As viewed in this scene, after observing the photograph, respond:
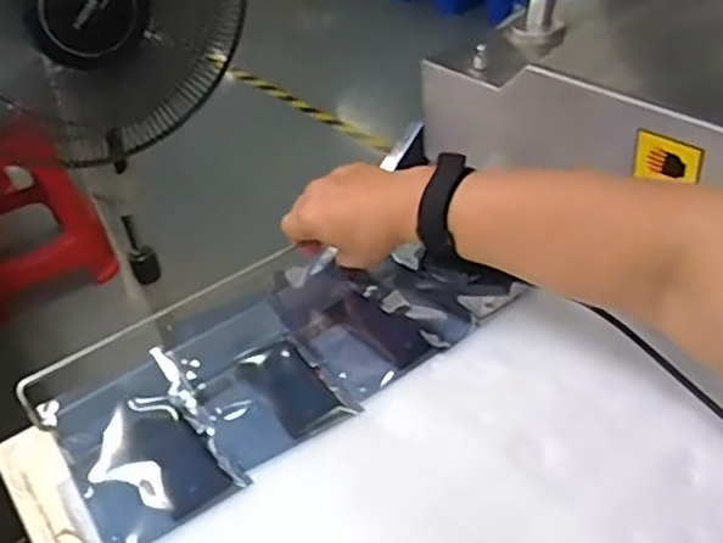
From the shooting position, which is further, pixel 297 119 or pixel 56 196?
pixel 297 119

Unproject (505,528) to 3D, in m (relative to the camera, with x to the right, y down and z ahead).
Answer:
(0.087, 0.156, 0.439)

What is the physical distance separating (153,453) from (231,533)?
0.09 meters

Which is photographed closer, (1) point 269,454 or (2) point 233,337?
(1) point 269,454

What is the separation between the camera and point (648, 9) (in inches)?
35.76

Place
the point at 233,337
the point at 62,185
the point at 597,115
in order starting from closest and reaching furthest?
the point at 597,115 → the point at 233,337 → the point at 62,185

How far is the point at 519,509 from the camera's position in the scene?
450mm

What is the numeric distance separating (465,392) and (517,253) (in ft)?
0.40

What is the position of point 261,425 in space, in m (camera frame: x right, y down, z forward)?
(-0.071, 0.109, 0.512)

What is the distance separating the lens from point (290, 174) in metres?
2.62

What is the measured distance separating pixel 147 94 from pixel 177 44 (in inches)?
3.34

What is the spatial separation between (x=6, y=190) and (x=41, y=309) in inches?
12.41

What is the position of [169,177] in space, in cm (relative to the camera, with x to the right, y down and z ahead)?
(-67.4, -33.2, 255.1)

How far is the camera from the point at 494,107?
0.60 m

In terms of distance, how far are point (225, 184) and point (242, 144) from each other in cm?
15.6

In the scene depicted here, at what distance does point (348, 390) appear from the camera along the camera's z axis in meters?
0.53

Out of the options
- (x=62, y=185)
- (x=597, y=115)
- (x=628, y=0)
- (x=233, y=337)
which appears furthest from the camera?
(x=62, y=185)

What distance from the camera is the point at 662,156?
1.617ft

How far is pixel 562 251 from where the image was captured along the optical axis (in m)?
0.43

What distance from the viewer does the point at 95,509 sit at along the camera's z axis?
461 mm

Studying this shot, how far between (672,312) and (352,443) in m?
0.23

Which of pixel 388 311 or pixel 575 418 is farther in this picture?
pixel 388 311

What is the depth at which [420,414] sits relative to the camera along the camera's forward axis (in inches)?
20.14
